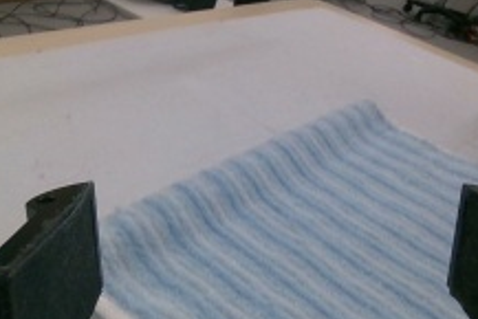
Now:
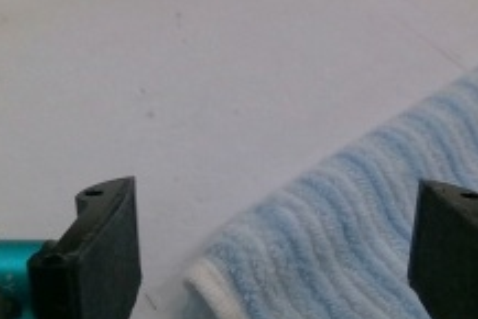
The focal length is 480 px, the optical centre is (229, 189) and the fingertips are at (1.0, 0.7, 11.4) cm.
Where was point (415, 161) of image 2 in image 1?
[226, 187]
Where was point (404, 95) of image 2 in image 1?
[230, 153]
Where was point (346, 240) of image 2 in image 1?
[171, 233]
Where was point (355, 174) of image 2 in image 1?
[179, 194]
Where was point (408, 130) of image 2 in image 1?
[222, 168]
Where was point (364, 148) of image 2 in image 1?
[187, 179]
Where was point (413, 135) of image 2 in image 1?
[225, 171]
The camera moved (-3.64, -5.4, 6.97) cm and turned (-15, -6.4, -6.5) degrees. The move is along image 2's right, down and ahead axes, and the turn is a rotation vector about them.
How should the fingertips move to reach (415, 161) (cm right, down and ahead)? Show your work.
Same point in image 1: (226, 187)
Lens distortion: small
Corrected for the turn = (226, 187) rotated by (15, 6.4, 6.5) degrees = (289, 61)
Shift in x = 289 − 415 = -126 px
Pixels from centre = 289 − 229 = 60 px
Depth = (focal length × move right − pixels from centre × move ahead) / shift = (480 × (-3.64) − 60 × 6.97) / (-126) = (-1747.2 − 418.2) / (-126) = -2165.4 / (-126) = 17.2 cm
Right of the camera = (x − centre x) × depth / focal length = (415 − 229) × 17.2 / 480 = 6.7 cm
Down from the camera = (y − centre y) × depth / focal length = (161 − 189) × 17.2 / 480 = -1.0 cm
From the fingertips = (right, down, depth) − fingertips = (6.7, -1.0, 17.2) − (1.0, 0.7, 11.4) = (5.7, -1.7, 5.8) cm
Between the fingers? no
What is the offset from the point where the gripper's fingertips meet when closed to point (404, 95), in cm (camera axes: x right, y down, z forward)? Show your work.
Same point in image 1: (230, 153)
Lens distortion: small
Corrected for the turn = (230, 153) rotated by (15, 6.4, 6.5) degrees = (297, 24)
Shift in x = 297 − 404 = -107 px
Pixels from centre = 297 − 229 = 68 px
Depth = (focal length × move right − pixels from centre × move ahead) / shift = (480 × (-3.64) − 68 × 6.97) / (-107) = (-1747.2 − 473.96) / (-107) = -2221.16 / (-107) = 20.8 cm
Right of the camera = (x − centre x) × depth / focal length = (404 − 229) × 20.8 / 480 = 7.6 cm
Down from the camera = (y − centre y) × depth / focal length = (95 − 189) × 20.8 / 480 = -4.1 cm
From the fingertips = (right, down, depth) − fingertips = (7.6, -4.1, 20.8) − (1.0, 0.7, 11.4) = (6.6, -4.8, 9.4) cm
Between the fingers? no
